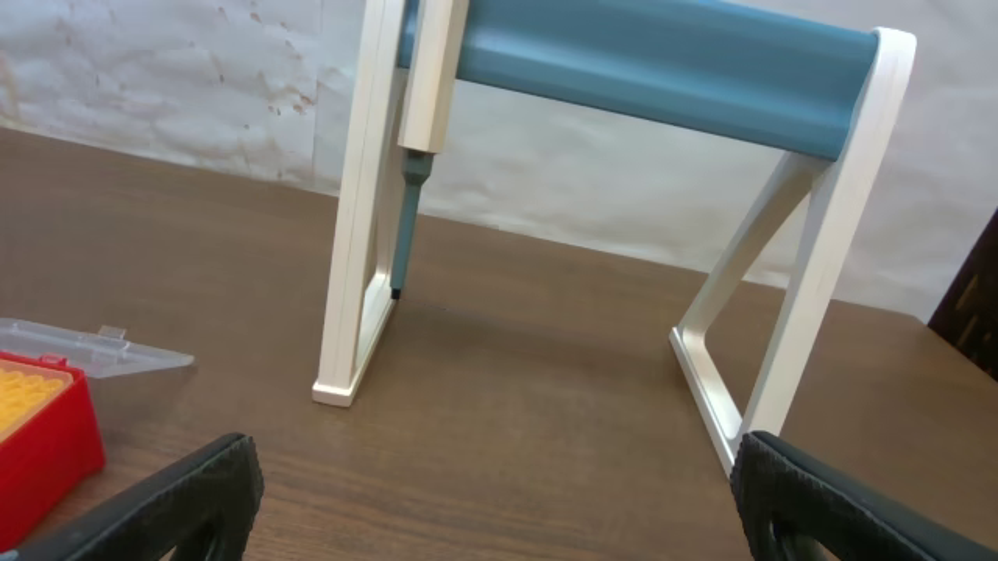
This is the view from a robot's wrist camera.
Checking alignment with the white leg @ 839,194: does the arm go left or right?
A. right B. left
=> A
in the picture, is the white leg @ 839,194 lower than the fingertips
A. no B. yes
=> A
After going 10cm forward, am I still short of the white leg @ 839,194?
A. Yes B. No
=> A
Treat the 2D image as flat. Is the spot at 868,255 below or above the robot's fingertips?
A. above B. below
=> A
